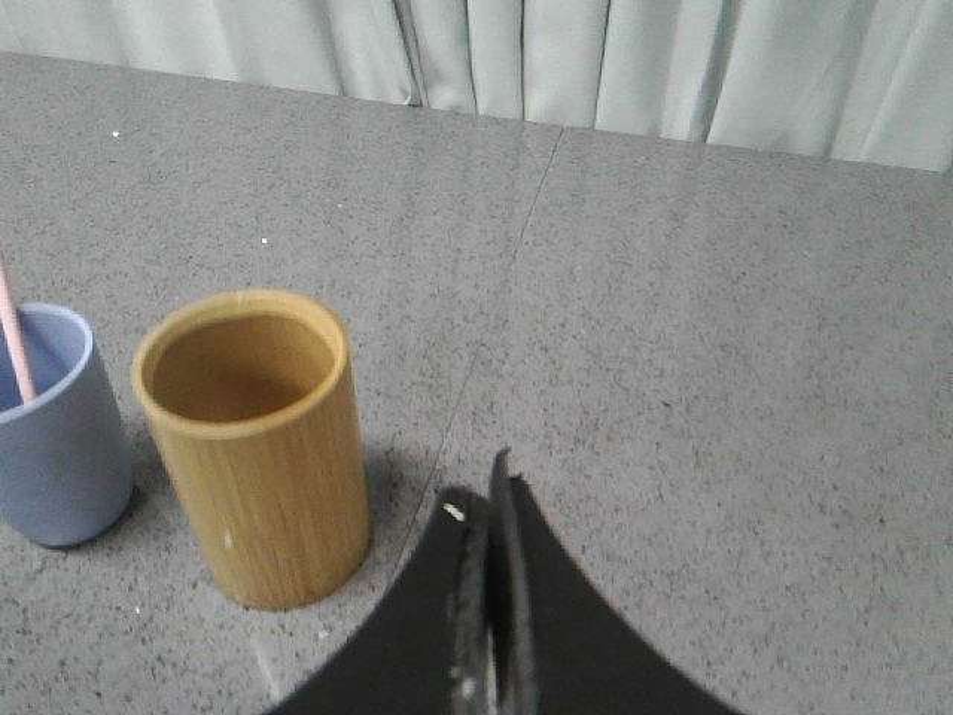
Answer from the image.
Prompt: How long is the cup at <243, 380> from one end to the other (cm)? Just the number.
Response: 14.7

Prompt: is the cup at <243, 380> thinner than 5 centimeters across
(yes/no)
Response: No.

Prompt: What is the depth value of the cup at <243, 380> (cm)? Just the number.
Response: 33.8

